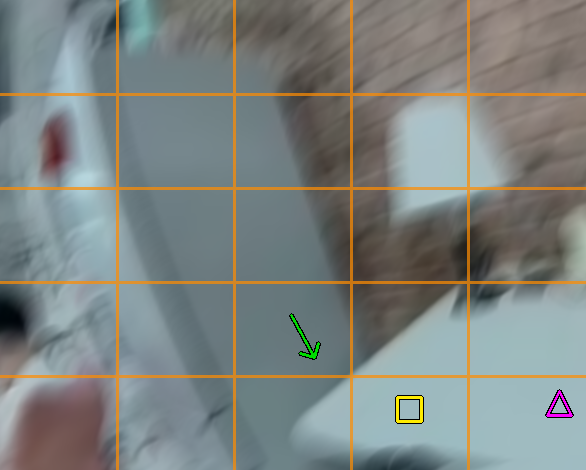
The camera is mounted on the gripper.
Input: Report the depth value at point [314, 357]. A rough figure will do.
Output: 85 cm.
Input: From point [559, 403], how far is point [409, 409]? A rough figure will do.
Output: 16 cm.
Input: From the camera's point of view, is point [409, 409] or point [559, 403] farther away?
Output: Point [409, 409].
